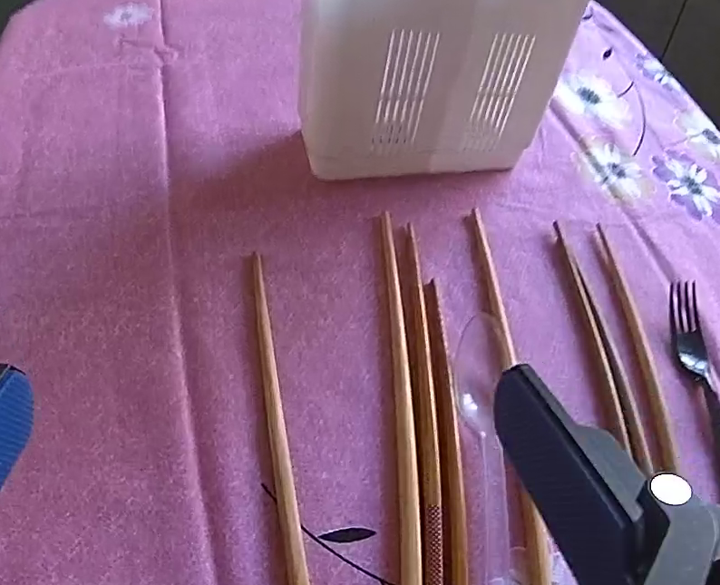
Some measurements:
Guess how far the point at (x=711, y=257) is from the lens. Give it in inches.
12
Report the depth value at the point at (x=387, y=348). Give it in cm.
25
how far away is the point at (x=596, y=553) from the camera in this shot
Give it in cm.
8
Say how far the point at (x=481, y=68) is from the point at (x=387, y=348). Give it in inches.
6
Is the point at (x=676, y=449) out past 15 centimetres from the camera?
yep
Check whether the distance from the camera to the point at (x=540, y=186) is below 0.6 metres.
yep
